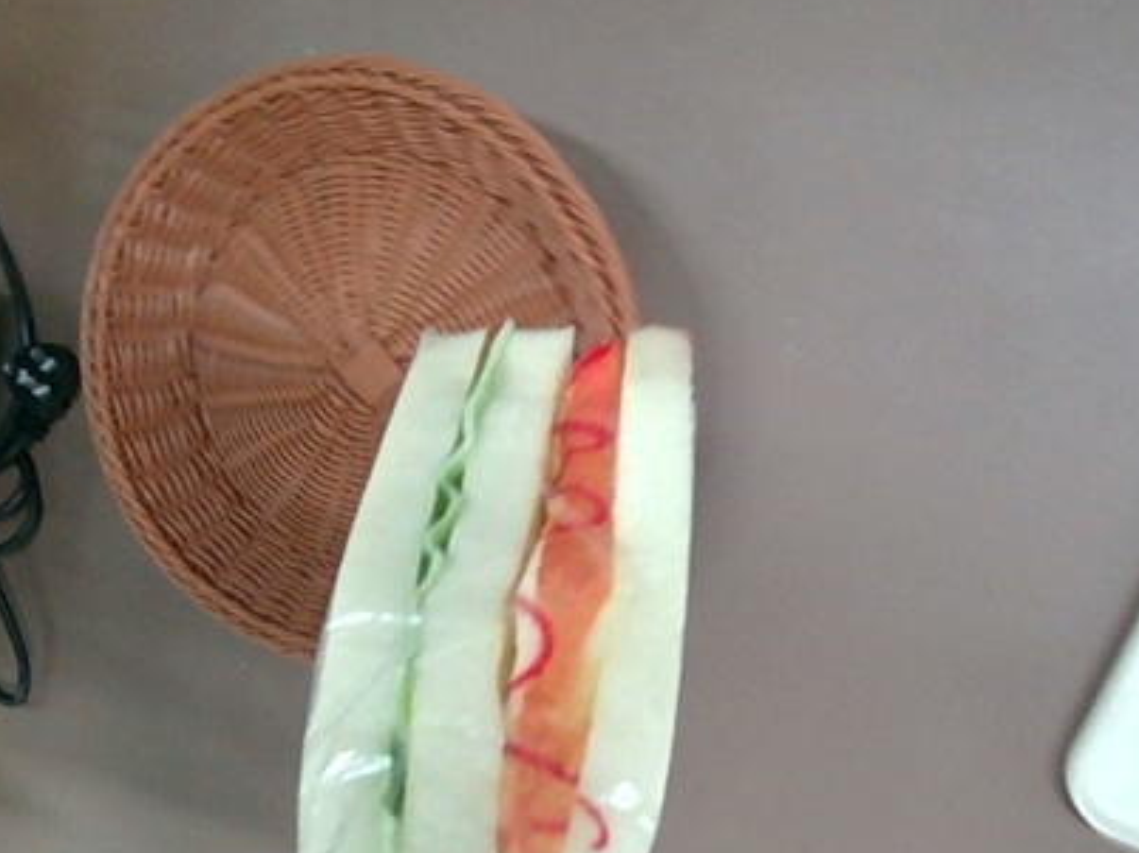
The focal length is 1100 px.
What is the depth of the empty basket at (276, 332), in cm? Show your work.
Actual size: about 28.1 cm
Opposite edges: (126, 509), (513, 111)
Apparent size = sqrt((513 - 126)^2 + (509 - 111)^2) = 555 px
Depth = focal length * actual size / apparent size = 1100 * 28.1 / 555 = 55.7 cm
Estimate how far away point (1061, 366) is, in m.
0.50
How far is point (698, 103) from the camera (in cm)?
51.3
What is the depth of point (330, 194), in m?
0.55
